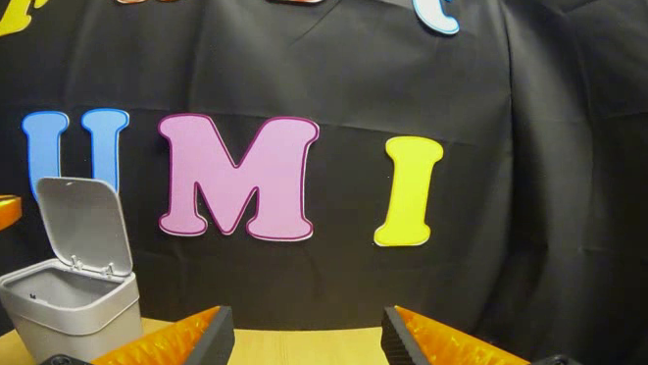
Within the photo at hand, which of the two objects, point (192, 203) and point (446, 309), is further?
point (446, 309)

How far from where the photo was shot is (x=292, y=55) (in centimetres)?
65.8

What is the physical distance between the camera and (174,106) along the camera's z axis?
599 mm

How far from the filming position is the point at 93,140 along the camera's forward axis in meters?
0.552

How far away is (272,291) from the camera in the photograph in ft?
2.254

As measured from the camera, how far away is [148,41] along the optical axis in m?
0.583

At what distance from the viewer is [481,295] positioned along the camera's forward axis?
2.615ft

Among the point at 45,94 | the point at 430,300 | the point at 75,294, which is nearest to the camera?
the point at 75,294

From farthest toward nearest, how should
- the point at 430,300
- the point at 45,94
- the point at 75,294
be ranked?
the point at 430,300 → the point at 45,94 → the point at 75,294

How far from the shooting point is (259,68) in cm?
63.8

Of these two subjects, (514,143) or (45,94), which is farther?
(514,143)

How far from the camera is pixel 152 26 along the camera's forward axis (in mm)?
583

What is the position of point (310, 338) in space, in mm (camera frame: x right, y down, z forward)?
(-27, 451, 707)

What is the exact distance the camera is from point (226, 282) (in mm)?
660

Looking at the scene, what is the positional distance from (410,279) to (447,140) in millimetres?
408

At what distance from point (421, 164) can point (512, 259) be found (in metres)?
0.445

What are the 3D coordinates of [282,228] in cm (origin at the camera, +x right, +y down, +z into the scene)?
(-8.7, 11.0, 65.6)

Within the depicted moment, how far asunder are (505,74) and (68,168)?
126.6 cm

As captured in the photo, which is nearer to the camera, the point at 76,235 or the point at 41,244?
the point at 76,235

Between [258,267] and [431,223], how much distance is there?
436mm

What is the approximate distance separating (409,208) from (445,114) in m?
0.290

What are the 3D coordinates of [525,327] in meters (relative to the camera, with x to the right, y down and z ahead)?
(0.576, 0.456, 0.654)

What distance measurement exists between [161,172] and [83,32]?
498 mm
